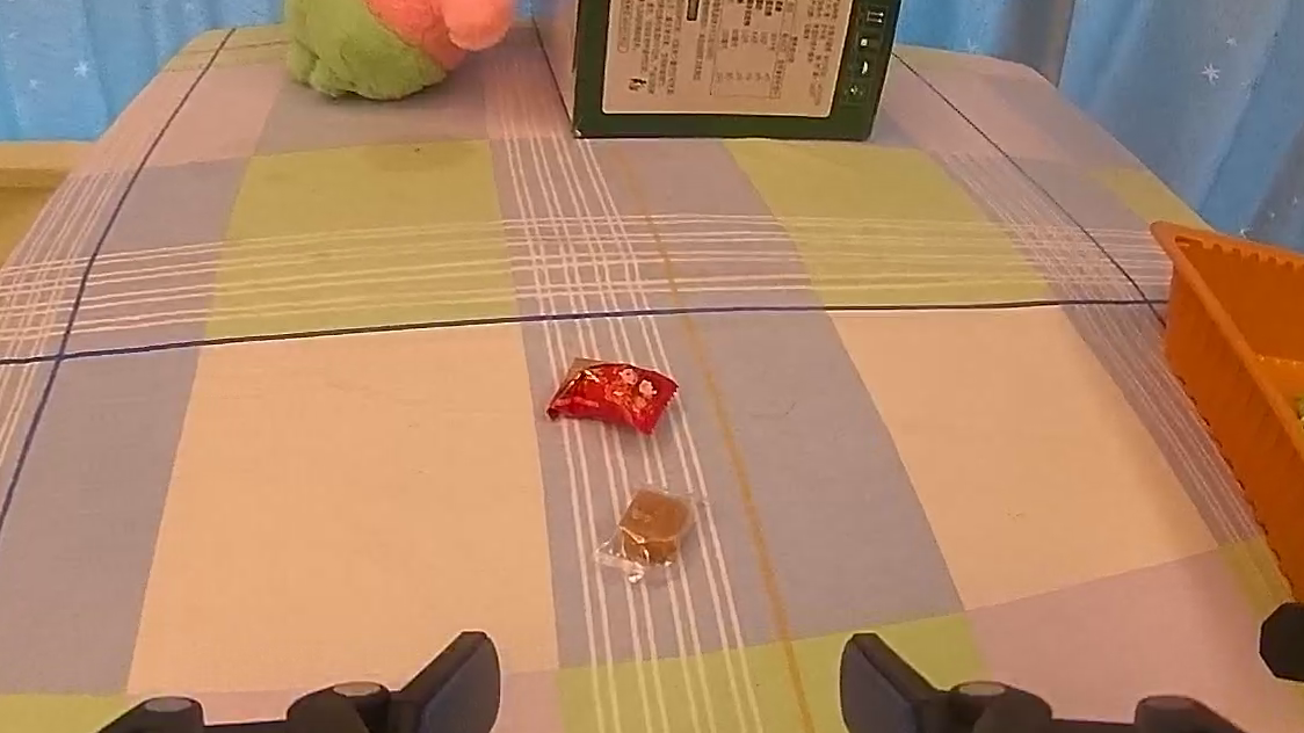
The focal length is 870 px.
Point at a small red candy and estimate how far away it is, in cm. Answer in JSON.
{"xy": [595, 389], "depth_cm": 33.5}
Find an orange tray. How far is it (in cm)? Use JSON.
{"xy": [1266, 325], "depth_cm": 43.6}
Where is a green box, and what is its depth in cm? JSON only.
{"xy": [756, 22], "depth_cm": 48.0}
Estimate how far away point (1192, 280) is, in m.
0.373
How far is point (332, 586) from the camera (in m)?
0.277
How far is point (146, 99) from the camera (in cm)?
51.8
